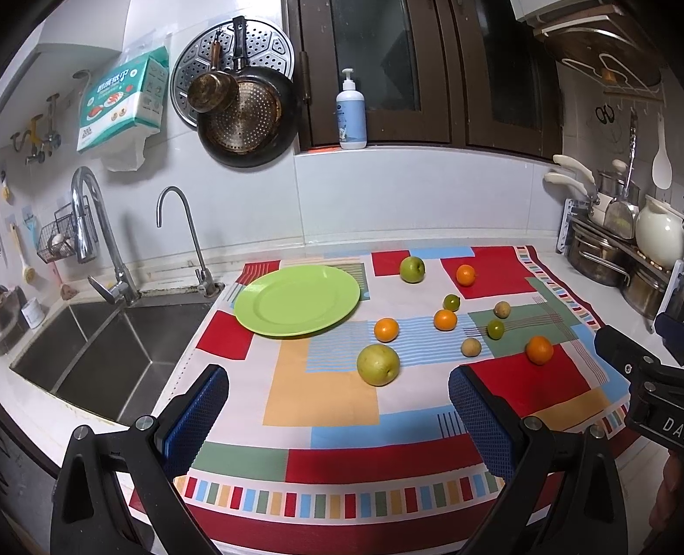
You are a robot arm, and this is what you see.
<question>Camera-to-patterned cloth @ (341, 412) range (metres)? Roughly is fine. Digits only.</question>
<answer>0.27</answer>
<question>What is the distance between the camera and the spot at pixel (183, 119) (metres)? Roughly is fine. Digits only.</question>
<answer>0.45</answer>
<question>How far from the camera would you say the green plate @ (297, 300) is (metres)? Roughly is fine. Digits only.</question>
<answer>0.47</answer>
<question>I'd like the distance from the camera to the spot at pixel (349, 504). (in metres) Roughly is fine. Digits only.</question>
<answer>0.17</answer>
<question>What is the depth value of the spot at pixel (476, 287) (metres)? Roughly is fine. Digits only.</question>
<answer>0.47</answer>
